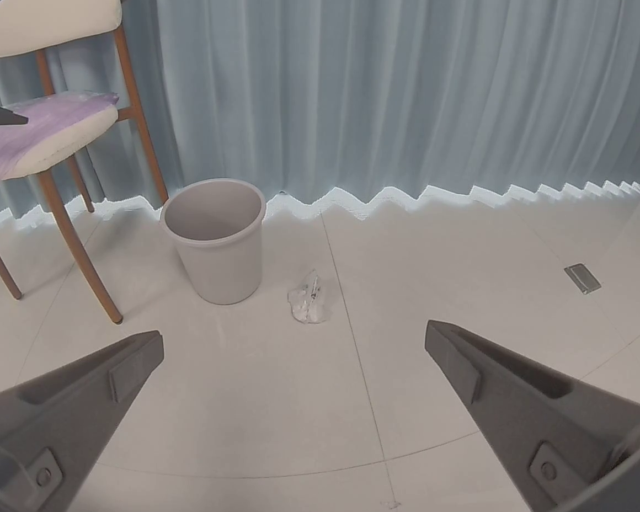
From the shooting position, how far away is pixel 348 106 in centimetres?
77.5

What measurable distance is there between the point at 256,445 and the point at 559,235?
3.973ft

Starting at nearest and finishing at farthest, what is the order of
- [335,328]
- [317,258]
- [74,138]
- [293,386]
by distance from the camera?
[74,138] → [293,386] → [335,328] → [317,258]

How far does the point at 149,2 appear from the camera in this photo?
1.478ft

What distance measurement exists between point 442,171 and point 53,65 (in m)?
1.358

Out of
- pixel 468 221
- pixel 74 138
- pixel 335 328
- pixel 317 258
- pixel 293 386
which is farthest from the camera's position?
pixel 468 221

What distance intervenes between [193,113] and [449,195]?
0.993 m

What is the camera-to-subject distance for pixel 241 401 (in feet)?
1.790

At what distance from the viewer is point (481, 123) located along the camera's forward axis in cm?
84.8

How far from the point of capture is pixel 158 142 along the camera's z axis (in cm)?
73.4

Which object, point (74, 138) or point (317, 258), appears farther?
point (317, 258)

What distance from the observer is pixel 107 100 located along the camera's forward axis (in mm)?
505

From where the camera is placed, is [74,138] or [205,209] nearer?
[74,138]

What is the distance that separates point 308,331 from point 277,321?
2.99 inches

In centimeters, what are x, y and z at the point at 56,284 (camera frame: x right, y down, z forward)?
(-76.2, 12.6, 65.1)

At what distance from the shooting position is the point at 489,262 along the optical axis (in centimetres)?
84.7

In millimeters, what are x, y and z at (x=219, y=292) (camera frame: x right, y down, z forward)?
(-231, 89, 650)

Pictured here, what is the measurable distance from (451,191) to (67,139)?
1.208m

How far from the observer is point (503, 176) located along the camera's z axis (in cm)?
102.1

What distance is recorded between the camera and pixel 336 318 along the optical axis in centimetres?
69.9

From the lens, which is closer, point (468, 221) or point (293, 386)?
point (293, 386)

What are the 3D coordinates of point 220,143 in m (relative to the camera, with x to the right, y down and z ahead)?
(-0.312, -0.347, 0.814)

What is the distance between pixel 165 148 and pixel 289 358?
69.1cm
